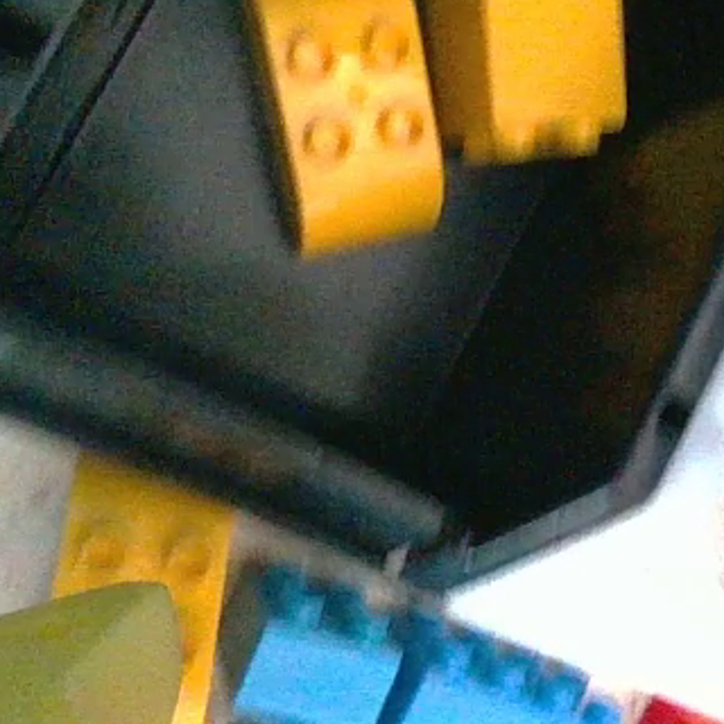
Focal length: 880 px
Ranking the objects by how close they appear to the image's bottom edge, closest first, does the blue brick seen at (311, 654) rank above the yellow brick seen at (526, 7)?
yes

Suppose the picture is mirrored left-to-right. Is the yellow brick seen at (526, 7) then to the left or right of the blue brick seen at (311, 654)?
left

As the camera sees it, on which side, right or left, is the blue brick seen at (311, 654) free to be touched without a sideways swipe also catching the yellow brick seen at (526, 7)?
left

